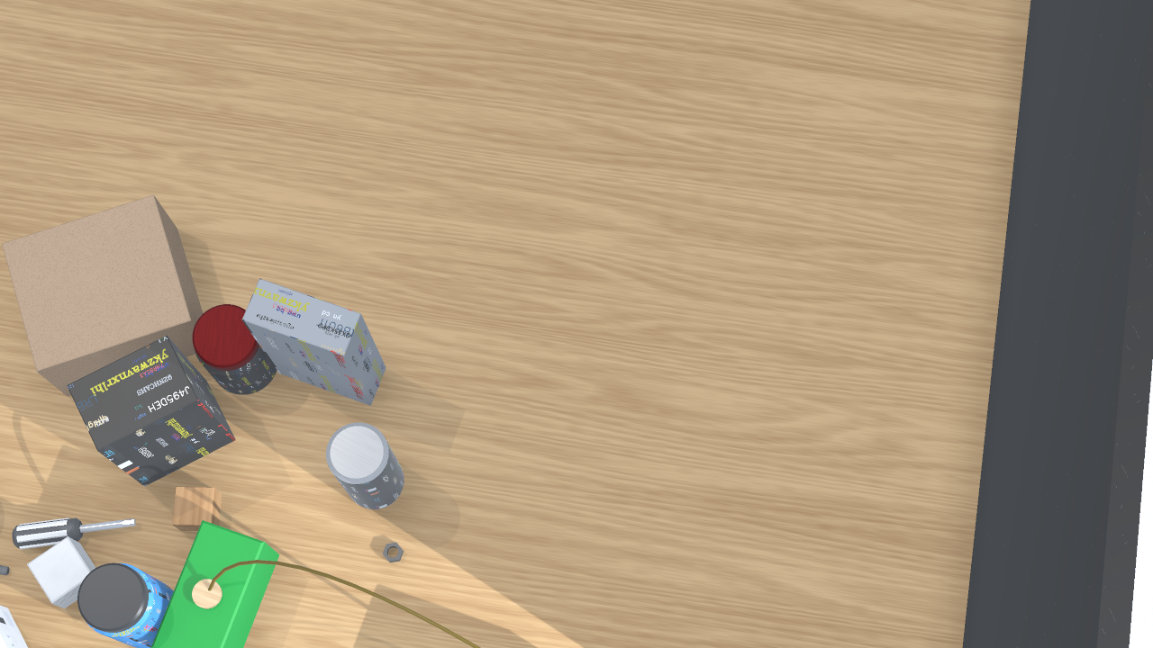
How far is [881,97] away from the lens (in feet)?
5.854

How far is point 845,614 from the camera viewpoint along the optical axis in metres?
1.655

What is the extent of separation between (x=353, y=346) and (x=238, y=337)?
0.130 metres

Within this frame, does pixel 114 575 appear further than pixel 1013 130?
No

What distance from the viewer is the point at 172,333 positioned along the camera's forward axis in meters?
1.649

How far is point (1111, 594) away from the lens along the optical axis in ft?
3.873

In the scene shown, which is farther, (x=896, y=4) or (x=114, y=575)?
(x=896, y=4)

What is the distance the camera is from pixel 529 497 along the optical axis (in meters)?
1.686

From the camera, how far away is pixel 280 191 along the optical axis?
176.7 cm

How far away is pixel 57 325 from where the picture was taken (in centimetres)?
163.3

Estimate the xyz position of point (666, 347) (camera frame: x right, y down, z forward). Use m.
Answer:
(0.083, 0.022, 1.722)

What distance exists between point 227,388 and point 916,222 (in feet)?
2.159

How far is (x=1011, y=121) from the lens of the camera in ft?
5.827

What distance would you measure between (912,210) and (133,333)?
2.377 feet

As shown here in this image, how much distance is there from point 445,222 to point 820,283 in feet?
1.169

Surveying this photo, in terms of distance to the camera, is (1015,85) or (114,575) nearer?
(114,575)

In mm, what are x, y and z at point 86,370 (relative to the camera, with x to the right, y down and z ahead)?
(-438, 41, 1665)
